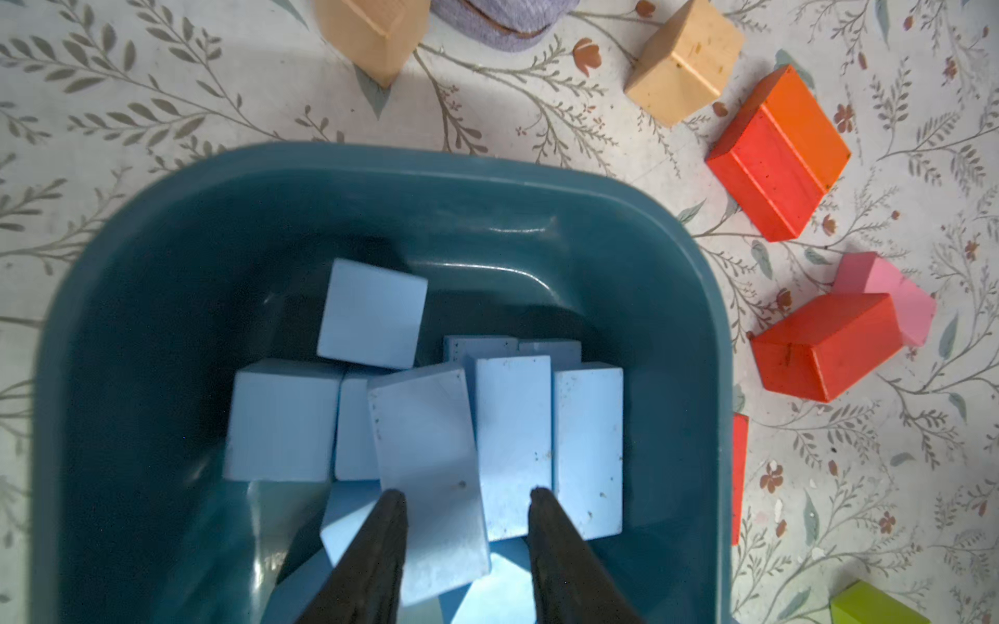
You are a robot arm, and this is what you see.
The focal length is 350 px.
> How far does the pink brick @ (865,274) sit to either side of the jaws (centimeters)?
right by 20.7 centimeters
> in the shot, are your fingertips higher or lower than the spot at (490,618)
higher
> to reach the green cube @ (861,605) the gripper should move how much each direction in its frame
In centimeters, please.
right by 21.7 centimeters, down by 13.9 centimeters and forward by 4.2 centimeters
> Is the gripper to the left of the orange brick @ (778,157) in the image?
yep
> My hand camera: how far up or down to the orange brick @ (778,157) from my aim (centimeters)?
up by 7.3 centimeters
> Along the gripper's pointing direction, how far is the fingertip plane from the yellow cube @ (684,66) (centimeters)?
10.2 centimeters
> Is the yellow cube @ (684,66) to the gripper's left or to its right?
right
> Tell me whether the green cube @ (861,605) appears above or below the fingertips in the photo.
below
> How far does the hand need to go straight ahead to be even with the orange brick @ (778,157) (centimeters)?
11.6 centimeters
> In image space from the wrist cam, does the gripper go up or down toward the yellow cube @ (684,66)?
up
